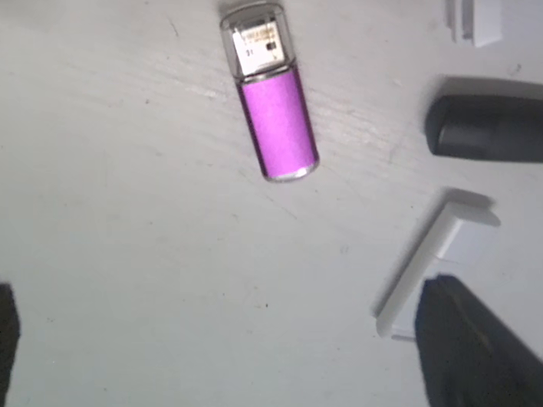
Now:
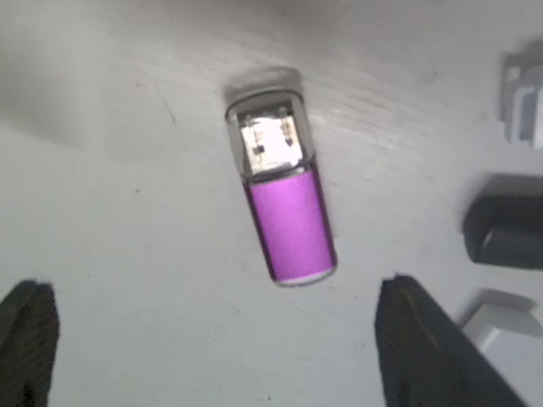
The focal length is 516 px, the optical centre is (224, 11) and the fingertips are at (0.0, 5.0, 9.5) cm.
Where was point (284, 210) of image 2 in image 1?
[272, 113]
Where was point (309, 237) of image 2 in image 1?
[294, 136]
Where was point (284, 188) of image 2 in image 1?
[271, 87]
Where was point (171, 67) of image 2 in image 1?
out of view
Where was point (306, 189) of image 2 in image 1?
[289, 89]
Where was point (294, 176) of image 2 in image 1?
[279, 77]
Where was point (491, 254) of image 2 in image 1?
[447, 147]
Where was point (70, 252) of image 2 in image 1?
[89, 161]
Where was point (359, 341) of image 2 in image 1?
[343, 243]
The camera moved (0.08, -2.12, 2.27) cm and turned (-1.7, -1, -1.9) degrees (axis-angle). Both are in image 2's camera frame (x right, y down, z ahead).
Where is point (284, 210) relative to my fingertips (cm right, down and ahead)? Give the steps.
Match in image 1: (272, 113)
Lens distortion: small
Corrected for the turn = (272, 113) rotated by (1.7, 1, 1.9) degrees = (278, 99)
Disparity in y = 99 - 210 = -111 px
Pixels from centre = 99 - 11 = 88 px
Depth = (focal length * move down - pixels from centre * move ahead) / disparity = (516 * (-2.12) - 88 * 2.27) / (-111) = (-1093.92 - 199.76) / (-111) = -1293.68 / (-111) = 11.7 cm
Right of the camera ~ 1.3 cm
Down from the camera ~ 4.2 cm
From the fingertips = (right, down, depth) - fingertips = (1.3, 4.2, 11.7) - (0.0, 5.0, 9.5) = (1.3, -0.8, 2.2) cm
Would closing now pinch that exact spot? no
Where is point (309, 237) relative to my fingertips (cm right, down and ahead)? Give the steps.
Match in image 1: (294, 136)
Lens distortion: small
Corrected for the turn = (294, 136) rotated by (1.7, 1, 1.9) degrees = (299, 123)
Disparity in y = 123 - 237 = -114 px
Pixels from centre = 123 - 11 = 112 px
Depth = (focal length * move down - pixels from centre * move ahead) / disparity = (516 * (-2.12) - 112 * 2.27) / (-114) = (-1093.92 - 254.24) / (-114) = -1348.16 / (-114) = 11.8 cm
Right of the camera ~ 1.9 cm
Down from the camera ~ 4.9 cm
From the fingertips = (right, down, depth) - fingertips = (1.9, 4.9, 11.8) - (0.0, 5.0, 9.5) = (1.9, -0.1, 2.3) cm
Would closing now pinch that exact spot? no
